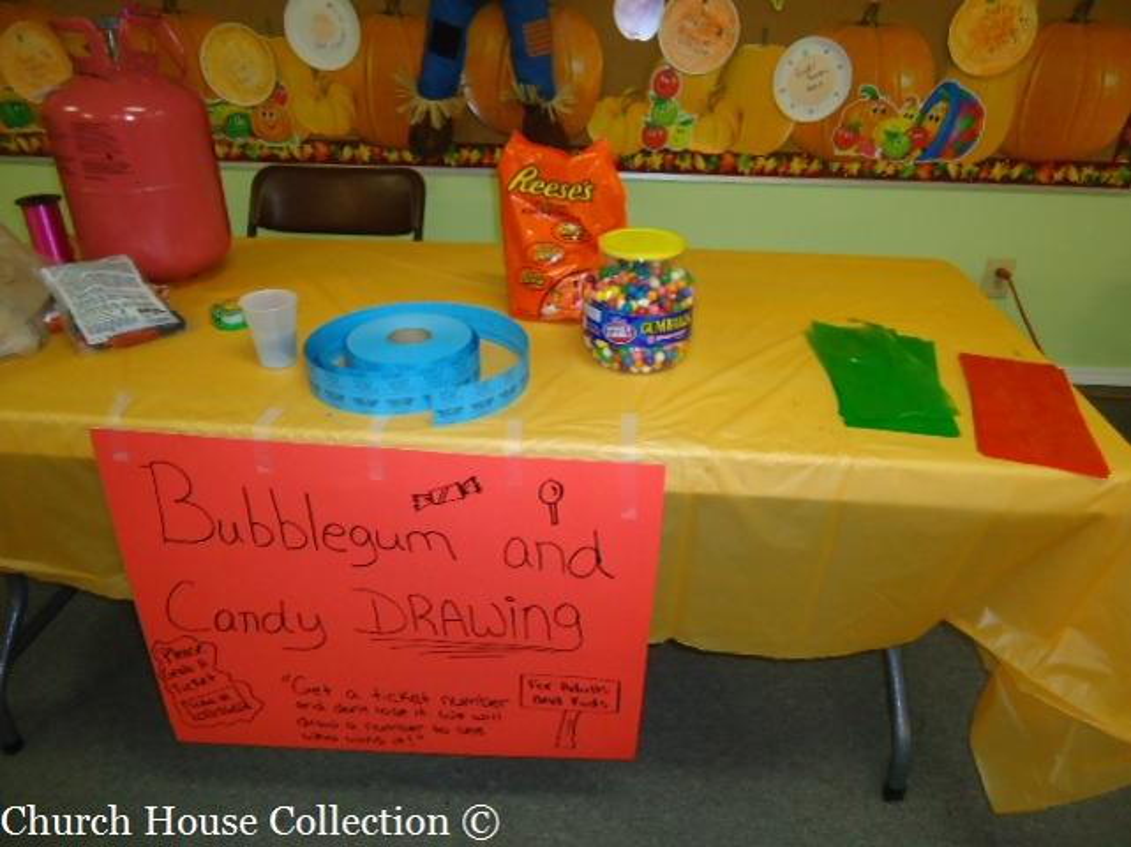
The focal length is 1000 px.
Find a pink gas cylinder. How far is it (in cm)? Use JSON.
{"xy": [138, 157], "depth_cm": 170.9}
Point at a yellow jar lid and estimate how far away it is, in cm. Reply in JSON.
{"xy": [641, 244], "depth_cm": 152.3}
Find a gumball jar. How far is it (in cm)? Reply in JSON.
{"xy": [639, 302], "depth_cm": 149.5}
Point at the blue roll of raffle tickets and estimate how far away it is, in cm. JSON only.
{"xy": [417, 360], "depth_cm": 145.4}
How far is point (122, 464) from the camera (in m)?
1.425
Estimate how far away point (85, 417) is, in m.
1.429
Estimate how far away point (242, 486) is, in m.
1.427
